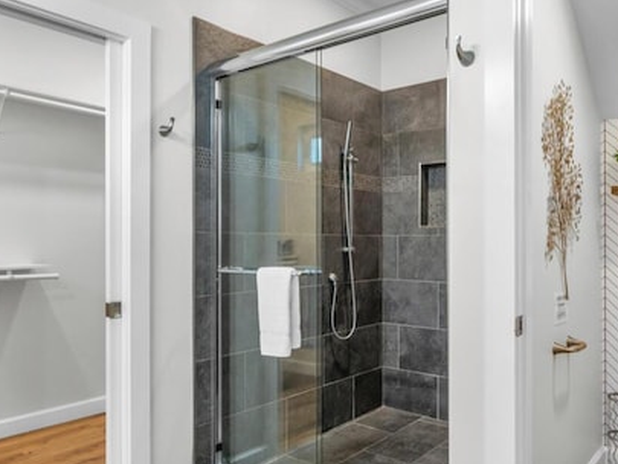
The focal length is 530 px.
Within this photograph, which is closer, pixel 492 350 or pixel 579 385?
pixel 492 350

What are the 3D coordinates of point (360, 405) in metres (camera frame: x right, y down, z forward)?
(0.34, 1.11, 3.37)

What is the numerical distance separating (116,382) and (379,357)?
1822 mm

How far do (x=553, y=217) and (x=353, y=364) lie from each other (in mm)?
1664

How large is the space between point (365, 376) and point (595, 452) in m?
1.38

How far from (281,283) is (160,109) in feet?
3.06

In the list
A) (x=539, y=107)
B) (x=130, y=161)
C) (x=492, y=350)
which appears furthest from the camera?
(x=130, y=161)

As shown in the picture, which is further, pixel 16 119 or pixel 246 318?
pixel 16 119

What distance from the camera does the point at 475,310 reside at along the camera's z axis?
5.35 feet

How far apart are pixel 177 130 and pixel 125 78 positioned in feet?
1.01

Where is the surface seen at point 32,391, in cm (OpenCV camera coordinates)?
(-173, 101, 348)

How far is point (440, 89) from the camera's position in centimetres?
337

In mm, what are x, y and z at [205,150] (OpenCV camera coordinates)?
(-488, -388, 2566)

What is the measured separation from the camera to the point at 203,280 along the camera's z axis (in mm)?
2549

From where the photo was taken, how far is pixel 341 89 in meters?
3.20

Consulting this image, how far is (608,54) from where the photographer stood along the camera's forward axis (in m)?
2.50

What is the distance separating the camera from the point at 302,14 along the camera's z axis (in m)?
3.15

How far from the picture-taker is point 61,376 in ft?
11.9

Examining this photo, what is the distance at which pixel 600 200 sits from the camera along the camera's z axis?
2.71 m

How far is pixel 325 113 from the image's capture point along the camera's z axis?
290 cm

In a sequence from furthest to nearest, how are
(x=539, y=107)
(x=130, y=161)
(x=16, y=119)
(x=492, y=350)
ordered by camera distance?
(x=16, y=119) → (x=130, y=161) → (x=539, y=107) → (x=492, y=350)

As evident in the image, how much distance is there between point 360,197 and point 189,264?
4.08 ft

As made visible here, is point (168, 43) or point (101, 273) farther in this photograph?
point (101, 273)
